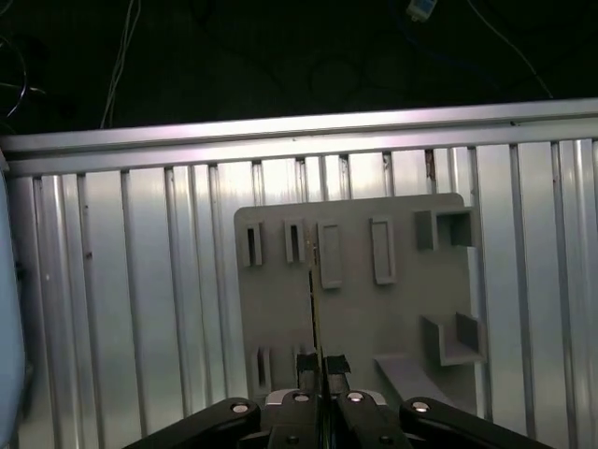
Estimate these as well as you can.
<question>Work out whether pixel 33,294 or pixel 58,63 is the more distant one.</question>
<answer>pixel 58,63</answer>
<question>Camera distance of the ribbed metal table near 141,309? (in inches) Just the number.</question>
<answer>13.2</answer>
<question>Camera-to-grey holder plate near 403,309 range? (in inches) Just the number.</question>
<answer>13.0</answer>
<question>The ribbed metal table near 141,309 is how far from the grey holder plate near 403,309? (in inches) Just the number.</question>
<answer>9.3</answer>
